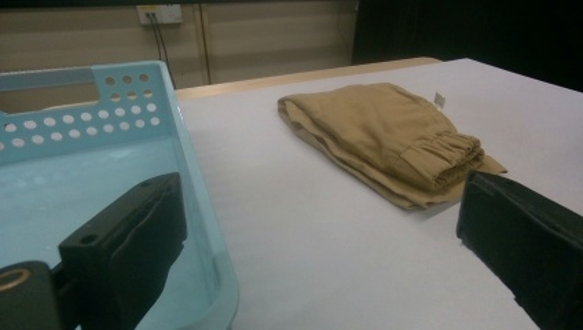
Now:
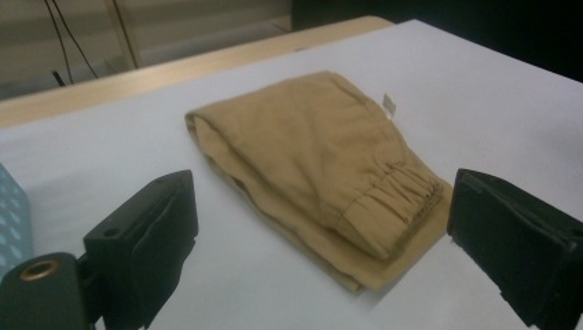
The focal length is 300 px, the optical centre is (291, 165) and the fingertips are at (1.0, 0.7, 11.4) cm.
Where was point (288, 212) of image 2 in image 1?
[355, 159]
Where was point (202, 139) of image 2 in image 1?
[292, 113]
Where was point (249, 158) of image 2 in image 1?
[327, 125]
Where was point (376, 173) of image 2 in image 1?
[426, 139]
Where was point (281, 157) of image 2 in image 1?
[351, 126]
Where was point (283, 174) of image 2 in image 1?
[353, 135]
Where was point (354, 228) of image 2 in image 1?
[408, 164]
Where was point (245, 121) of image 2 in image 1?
[324, 103]
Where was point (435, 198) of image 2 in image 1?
[474, 154]
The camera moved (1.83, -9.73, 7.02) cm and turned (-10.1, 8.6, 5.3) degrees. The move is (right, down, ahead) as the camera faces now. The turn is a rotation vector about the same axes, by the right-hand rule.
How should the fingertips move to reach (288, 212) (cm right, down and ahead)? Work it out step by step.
Same point in image 1: (355, 159)
Lens distortion: small
Corrected for the turn = (355, 159) rotated by (10.1, -8.6, -5.3) degrees = (307, 102)
Shift in y = 102 - 212 = -110 px
Pixels from centre = 102 - 165 = -63 px
Depth = (focal length * move down - pixels from centre * move ahead) / shift = (300 * (-9.73) - (-63) * 7.02) / (-110) = (-2919 - (-442.26)) / (-110) = -2476.74 / (-110) = 22.5 cm
Right of the camera = (x - centre x) * depth / focal length = (288 - 291) * 22.5 / 300 = -0.2 cm
Down from the camera = (y - centre y) * depth / focal length = (212 - 165) * 22.5 / 300 = 3.5 cm
Offset = (right, down, depth) - fingertips = (-0.2, 3.5, 22.5) - (1.0, 0.7, 11.4) = (-1.2, 2.8, 11.1) cm
Would closing now pinch that exact spot? no
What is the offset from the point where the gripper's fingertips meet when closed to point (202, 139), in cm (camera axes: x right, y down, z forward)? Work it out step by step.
Same point in image 1: (292, 113)
Lens distortion: small
Corrected for the turn = (292, 113) rotated by (10.1, -8.6, -5.3) degrees = (238, 57)
Shift in y = 57 - 139 = -82 px
Pixels from centre = 57 - 165 = -108 px
Depth = (focal length * move down - pixels from centre * move ahead) / shift = (300 * (-9.73) - (-108) * 7.02) / (-82) = (-2919 - (-758.16)) / (-82) = -2160.84 / (-82) = 26.4 cm
Right of the camera = (x - centre x) * depth / focal length = (202 - 291) * 26.4 / 300 = -7.8 cm
Down from the camera = (y - centre y) * depth / focal length = (139 - 165) * 26.4 / 300 = -2.3 cm
Offset = (right, down, depth) - fingertips = (-7.8, -2.3, 26.4) - (1.0, 0.7, 11.4) = (-8.8, -3.0, 15.0) cm
Would closing now pinch that exact spot? no
